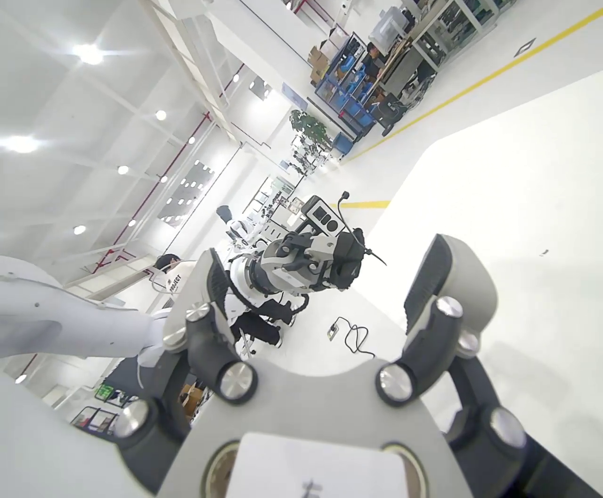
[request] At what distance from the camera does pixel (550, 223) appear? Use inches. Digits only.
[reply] 12.1
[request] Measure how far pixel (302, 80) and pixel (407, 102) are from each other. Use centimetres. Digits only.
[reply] 218.9
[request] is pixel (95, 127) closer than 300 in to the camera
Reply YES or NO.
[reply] YES
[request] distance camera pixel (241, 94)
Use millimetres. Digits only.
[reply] 6171
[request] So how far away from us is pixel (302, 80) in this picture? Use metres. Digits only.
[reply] 4.293
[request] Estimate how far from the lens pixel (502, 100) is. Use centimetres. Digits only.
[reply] 169.2
